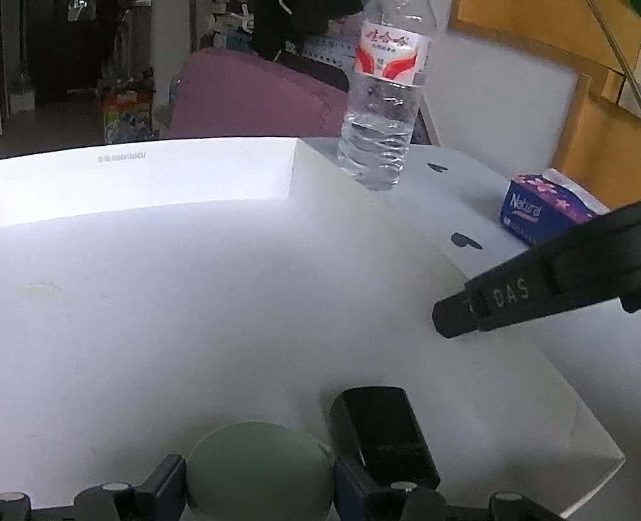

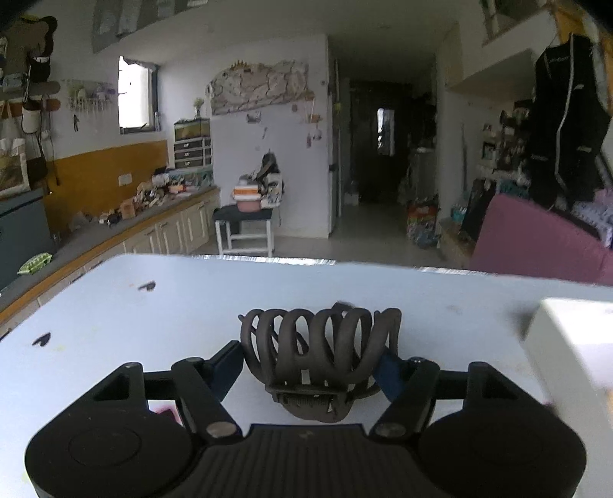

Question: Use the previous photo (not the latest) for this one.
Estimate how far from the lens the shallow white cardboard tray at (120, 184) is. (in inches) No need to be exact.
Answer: 13 in

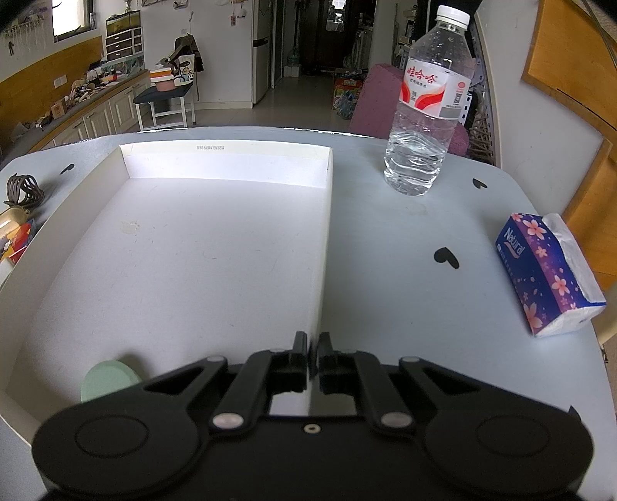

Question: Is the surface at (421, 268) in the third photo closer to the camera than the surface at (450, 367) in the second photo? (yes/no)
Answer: No

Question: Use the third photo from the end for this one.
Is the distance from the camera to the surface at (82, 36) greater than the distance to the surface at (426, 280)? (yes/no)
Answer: Yes

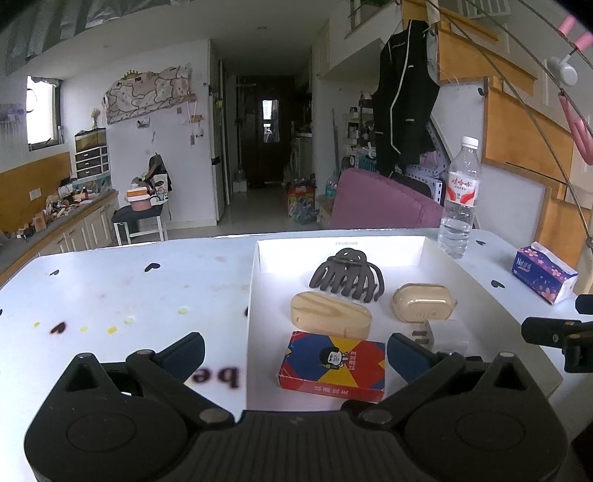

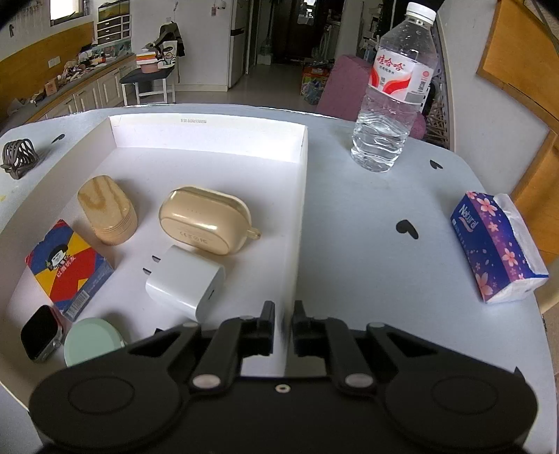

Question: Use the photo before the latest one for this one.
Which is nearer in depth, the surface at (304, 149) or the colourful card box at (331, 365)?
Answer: The colourful card box at (331, 365)

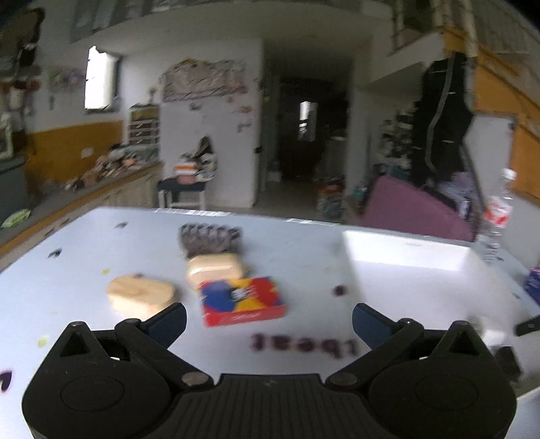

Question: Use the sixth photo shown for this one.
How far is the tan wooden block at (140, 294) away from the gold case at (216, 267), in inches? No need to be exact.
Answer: 4 in

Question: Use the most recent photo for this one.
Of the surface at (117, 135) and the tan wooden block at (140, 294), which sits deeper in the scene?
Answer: The surface at (117, 135)

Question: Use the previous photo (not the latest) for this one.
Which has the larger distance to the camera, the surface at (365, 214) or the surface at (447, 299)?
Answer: The surface at (365, 214)

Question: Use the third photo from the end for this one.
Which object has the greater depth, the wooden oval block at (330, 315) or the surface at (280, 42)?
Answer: The surface at (280, 42)

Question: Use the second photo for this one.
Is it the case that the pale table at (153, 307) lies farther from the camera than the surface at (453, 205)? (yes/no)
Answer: No

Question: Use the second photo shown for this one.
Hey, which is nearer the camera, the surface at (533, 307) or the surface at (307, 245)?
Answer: The surface at (533, 307)

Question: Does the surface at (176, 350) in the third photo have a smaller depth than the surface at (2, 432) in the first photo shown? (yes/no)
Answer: No

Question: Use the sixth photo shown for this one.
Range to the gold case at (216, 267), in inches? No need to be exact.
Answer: 11 in

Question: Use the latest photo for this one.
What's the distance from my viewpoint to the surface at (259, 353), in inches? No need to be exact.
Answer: 9 in

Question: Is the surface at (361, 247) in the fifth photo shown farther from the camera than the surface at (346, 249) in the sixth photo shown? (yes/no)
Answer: No

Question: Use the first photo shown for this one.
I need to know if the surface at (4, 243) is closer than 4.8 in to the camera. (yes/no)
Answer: No

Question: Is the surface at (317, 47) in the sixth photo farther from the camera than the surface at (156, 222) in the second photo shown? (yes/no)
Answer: Yes

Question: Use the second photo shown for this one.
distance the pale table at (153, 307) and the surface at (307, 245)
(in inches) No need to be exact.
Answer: 87 in

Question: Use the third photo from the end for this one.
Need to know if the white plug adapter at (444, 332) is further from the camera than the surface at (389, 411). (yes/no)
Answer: Yes

